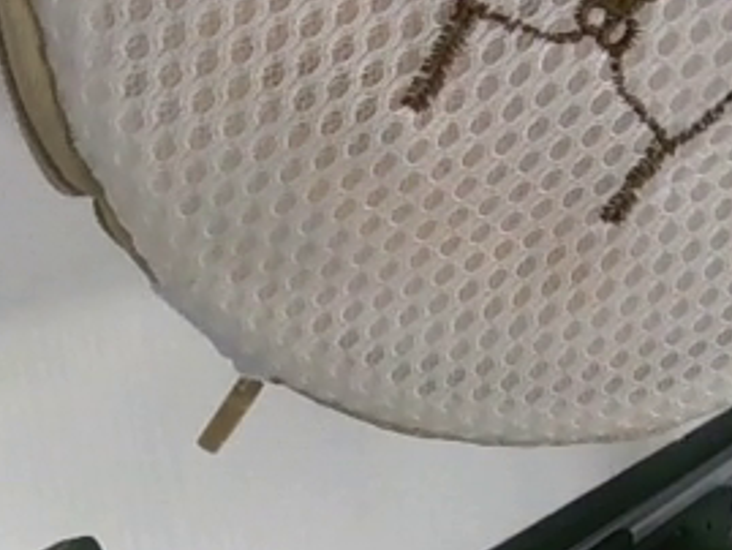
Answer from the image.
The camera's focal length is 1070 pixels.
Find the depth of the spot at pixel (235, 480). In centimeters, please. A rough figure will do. Somewhere near 38 cm.
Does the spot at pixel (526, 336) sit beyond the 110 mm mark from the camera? yes
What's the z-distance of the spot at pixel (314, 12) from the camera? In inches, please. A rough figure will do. It's about 6 in away.
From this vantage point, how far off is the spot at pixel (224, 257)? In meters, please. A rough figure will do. The camera is 0.16 m from the spot at pixel (224, 257).
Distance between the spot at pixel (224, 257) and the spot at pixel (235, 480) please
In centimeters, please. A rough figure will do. That's roughly 23 cm.
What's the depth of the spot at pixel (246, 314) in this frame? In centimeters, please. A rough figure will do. Looks like 16 cm.
